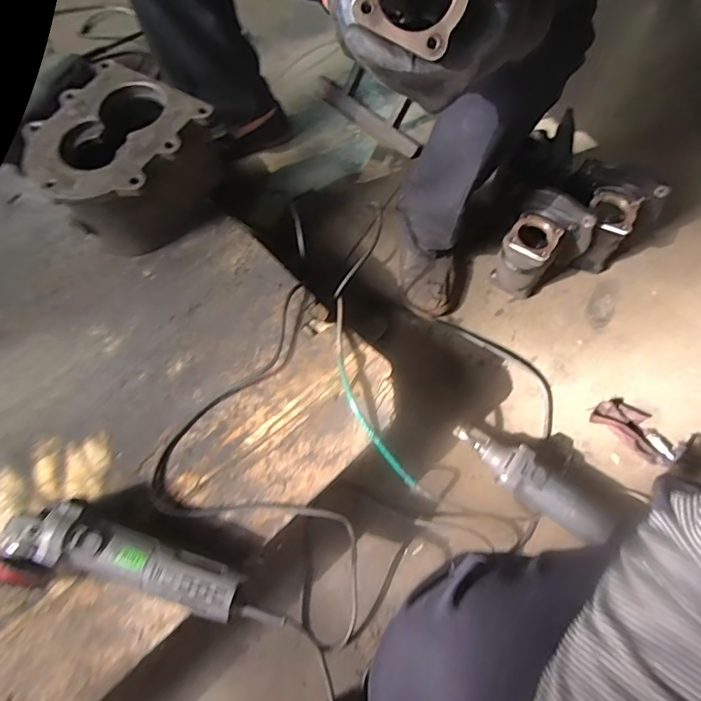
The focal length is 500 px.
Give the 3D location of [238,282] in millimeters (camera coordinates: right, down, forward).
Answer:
(-167, -101, 741)

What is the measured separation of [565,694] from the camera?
0.689 feet

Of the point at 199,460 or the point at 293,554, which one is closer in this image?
the point at 199,460

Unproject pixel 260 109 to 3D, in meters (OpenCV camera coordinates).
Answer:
(-0.171, -0.459, 0.943)

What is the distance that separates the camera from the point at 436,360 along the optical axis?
84.5 centimetres

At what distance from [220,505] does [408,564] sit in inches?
11.24

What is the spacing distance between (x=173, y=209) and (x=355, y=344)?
0.355 meters

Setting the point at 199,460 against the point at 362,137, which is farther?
the point at 362,137

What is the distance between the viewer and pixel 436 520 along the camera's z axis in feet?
2.332

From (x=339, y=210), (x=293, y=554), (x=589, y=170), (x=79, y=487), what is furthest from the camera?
(x=339, y=210)

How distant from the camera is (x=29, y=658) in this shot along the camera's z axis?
1.771 ft

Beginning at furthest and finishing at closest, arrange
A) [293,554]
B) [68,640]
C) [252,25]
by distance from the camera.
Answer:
[252,25] → [293,554] → [68,640]

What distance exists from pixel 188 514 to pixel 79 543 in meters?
0.116

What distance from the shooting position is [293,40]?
3.901ft

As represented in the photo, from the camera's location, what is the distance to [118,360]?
2.253ft

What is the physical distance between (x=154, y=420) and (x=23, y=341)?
230mm

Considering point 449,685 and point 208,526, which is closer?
point 449,685

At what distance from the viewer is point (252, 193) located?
929mm

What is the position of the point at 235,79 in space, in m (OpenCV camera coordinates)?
(-0.203, -0.479, 0.877)

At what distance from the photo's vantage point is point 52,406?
0.659m

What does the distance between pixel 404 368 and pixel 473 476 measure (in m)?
0.209

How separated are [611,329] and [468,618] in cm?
71.0

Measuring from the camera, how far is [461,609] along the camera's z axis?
0.283 meters
